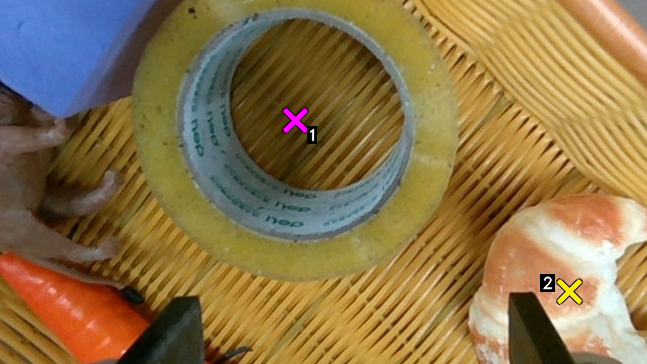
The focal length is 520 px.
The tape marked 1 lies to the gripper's left.
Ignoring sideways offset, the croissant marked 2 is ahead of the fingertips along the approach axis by 23 millimetres.
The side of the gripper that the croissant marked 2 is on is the right.
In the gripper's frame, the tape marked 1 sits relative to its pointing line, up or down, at 47 millimetres up.
